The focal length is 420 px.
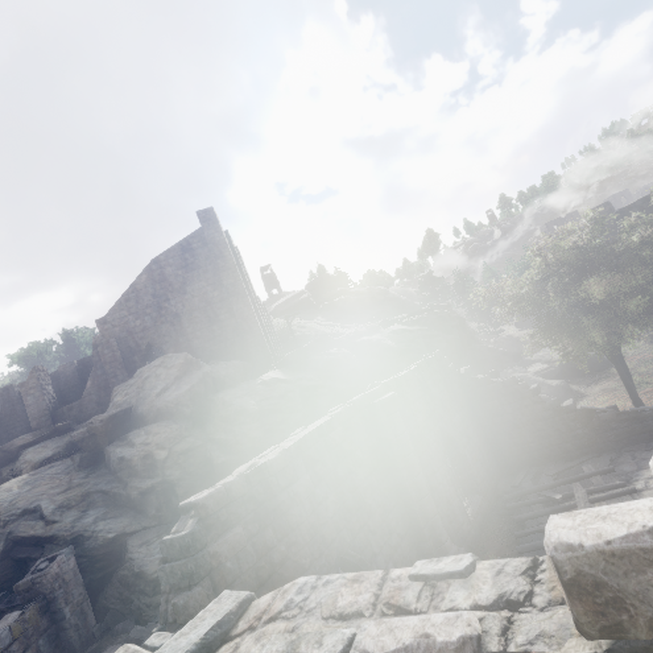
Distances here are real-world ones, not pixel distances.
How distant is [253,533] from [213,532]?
0.95 m

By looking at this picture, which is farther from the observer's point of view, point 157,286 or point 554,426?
point 157,286

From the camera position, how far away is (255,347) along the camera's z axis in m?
30.6

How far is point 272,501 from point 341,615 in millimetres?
6797

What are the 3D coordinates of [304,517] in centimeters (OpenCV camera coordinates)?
(-47, 423, 963)

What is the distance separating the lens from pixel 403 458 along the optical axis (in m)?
13.3

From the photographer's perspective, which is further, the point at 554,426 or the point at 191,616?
the point at 554,426

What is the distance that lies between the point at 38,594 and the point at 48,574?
71 cm

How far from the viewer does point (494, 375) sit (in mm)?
21160

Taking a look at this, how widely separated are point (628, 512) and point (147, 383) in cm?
2688

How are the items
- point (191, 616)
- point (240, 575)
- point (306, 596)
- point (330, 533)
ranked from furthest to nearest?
point (330, 533)
point (240, 575)
point (191, 616)
point (306, 596)

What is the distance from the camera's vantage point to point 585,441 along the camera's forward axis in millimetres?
18840

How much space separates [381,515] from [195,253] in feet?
81.5

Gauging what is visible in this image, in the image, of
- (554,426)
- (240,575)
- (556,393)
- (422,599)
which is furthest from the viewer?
(556,393)

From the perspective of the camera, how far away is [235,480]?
8.56 metres

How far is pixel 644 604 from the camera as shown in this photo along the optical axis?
150 centimetres

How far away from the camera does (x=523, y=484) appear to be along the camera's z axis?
16995mm

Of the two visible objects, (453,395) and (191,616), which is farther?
(453,395)

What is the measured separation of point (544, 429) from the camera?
64.6ft

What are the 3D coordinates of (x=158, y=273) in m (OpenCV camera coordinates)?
(-12.06, -3.86, 31.27)

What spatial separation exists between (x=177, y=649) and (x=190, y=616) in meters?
4.58

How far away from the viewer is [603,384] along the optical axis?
30.4 m

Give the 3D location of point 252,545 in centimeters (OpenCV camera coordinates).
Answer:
(-139, 419, 844)
